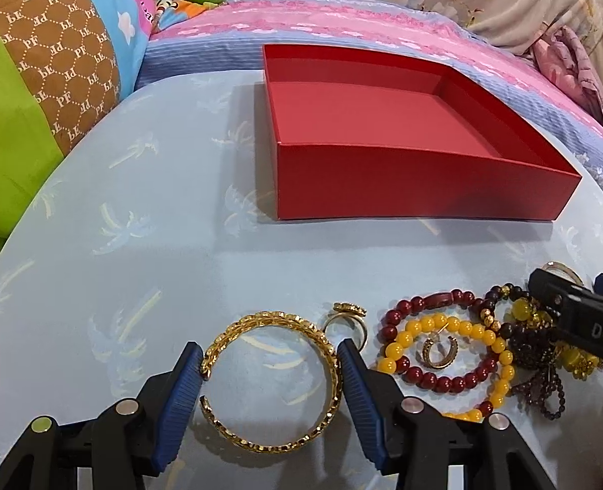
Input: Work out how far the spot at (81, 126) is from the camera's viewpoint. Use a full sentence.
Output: Looking through the camera, the spot at (81, 126) is about 24.6 centimeters away.
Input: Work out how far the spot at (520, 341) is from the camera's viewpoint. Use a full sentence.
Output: Looking through the camera, the spot at (520, 341) is about 12.3 centimeters away.
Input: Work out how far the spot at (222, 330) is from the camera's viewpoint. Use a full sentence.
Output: Looking through the camera, the spot at (222, 330) is about 13.0 centimeters away.
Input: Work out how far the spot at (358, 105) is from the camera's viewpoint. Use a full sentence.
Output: Looking through the camera, the spot at (358, 105) is about 29.2 centimeters away.
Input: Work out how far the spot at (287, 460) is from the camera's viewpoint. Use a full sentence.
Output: Looking through the camera, the spot at (287, 460) is about 9.7 centimeters away.
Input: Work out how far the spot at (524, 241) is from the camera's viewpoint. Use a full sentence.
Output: Looking through the camera, the spot at (524, 241) is about 18.5 centimeters away.
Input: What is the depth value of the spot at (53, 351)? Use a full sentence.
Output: Relative to the camera, the spot at (53, 351) sits at a depth of 10.9 centimeters.
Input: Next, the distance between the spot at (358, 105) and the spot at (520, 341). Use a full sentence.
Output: The distance from the spot at (358, 105) to the spot at (520, 341) is 25.8 centimeters.
